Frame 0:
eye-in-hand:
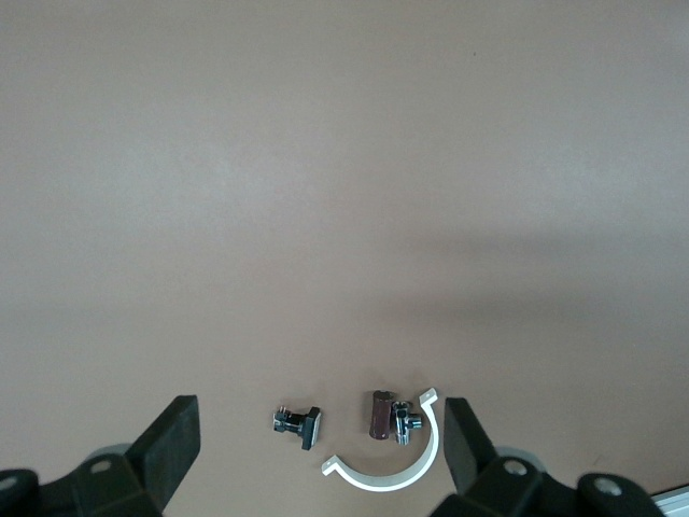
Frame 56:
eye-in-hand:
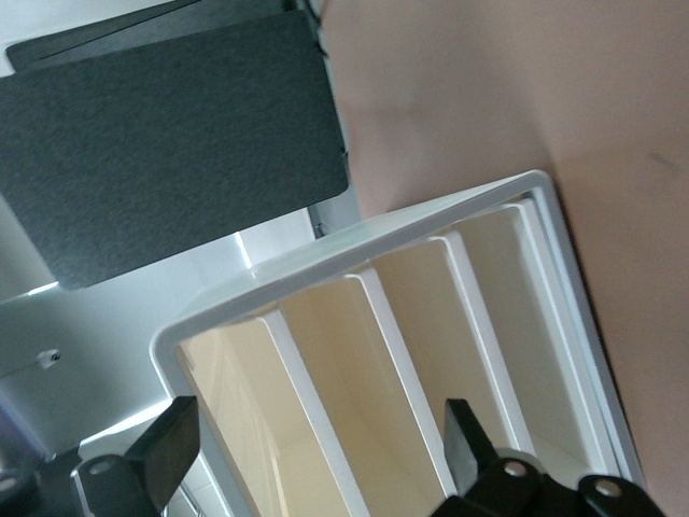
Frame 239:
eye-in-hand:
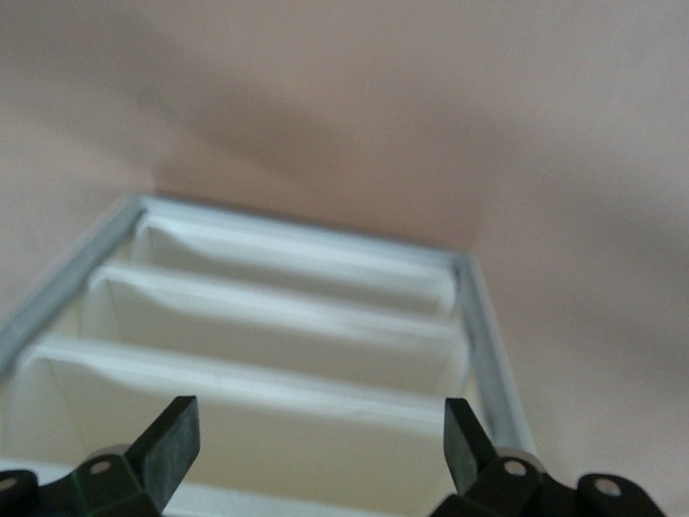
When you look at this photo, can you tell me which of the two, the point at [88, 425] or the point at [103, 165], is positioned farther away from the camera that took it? The point at [103, 165]
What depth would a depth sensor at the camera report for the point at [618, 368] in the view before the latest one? ~31.6 centimetres
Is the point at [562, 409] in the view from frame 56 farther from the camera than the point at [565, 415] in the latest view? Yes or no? No
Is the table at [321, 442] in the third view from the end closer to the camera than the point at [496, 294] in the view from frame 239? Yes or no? No
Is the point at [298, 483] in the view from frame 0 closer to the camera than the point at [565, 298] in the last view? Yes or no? No
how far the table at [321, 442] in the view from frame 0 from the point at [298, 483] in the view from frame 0 ~7.5 centimetres
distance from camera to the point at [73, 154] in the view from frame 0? ~56.2 centimetres
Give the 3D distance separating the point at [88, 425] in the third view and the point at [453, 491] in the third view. ~23.9 centimetres
